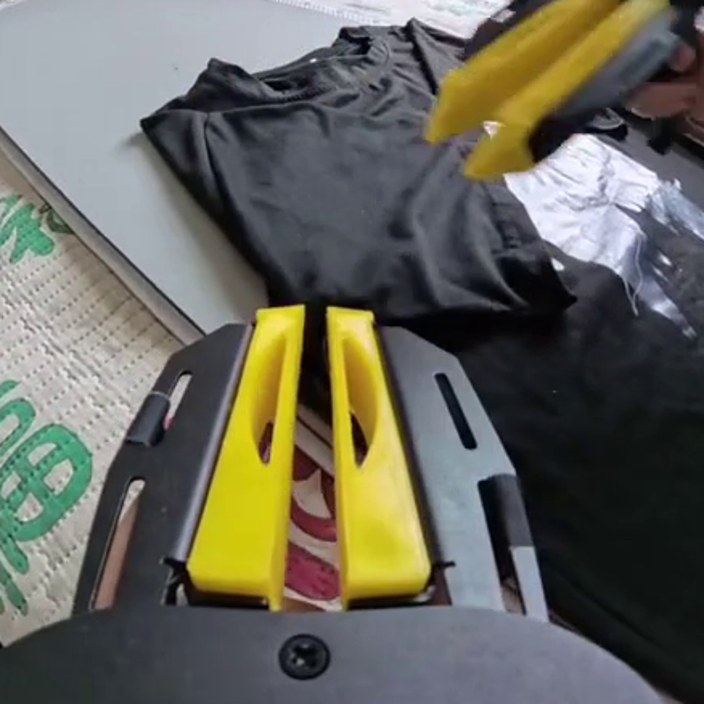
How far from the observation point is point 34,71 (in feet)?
1.212

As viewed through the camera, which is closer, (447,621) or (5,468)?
(447,621)

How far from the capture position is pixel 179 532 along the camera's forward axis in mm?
66

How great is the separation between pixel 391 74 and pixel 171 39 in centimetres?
28.0

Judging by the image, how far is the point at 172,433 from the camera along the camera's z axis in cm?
8.2

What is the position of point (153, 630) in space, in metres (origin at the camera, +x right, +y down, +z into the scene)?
(-0.025, 0.037, 0.049)

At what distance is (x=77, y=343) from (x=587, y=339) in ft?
0.856

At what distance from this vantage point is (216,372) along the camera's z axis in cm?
9.5

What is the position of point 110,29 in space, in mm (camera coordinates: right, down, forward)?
(-324, -429, 452)

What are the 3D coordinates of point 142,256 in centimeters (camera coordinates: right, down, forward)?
(-11.2, -5.0, 22.2)

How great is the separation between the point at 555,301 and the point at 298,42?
409 millimetres

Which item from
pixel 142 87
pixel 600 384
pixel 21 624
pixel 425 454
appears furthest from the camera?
pixel 142 87

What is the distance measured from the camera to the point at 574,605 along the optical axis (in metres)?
0.147

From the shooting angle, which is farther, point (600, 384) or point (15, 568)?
point (600, 384)

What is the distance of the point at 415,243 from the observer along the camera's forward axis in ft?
0.755

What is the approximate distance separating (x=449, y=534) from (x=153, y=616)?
46 mm

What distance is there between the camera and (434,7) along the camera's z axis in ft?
1.905

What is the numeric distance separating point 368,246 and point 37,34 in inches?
26.13

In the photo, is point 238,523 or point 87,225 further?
point 87,225

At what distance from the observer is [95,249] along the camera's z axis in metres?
0.236

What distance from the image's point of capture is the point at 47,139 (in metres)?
0.286

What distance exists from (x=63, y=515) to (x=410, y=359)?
0.157 metres

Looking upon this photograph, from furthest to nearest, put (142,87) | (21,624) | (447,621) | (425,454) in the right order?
1. (142,87)
2. (21,624)
3. (425,454)
4. (447,621)
